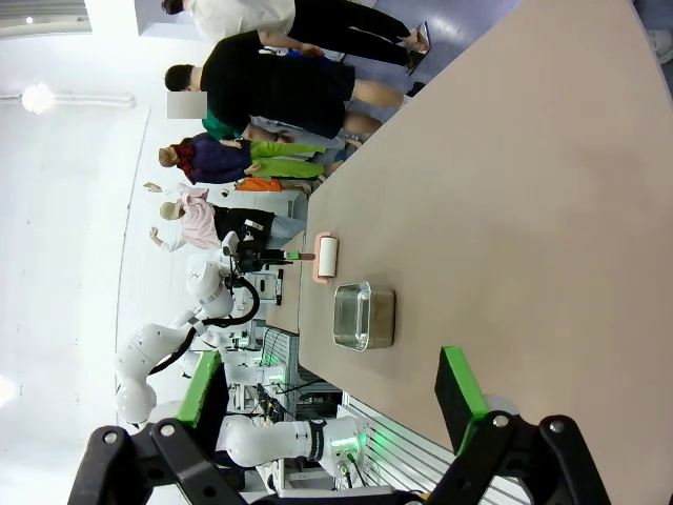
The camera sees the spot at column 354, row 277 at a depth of 34 inches.
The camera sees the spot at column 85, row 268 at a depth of 160 inches.
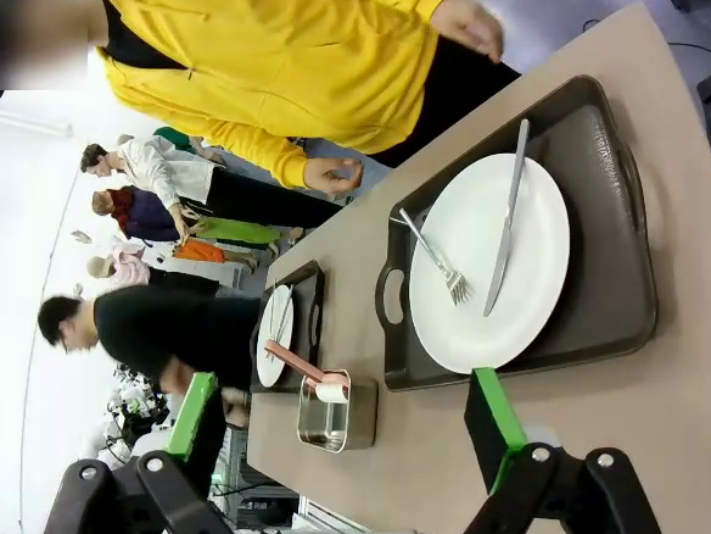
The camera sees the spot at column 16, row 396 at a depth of 134 inches.
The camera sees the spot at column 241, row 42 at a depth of 25 inches.
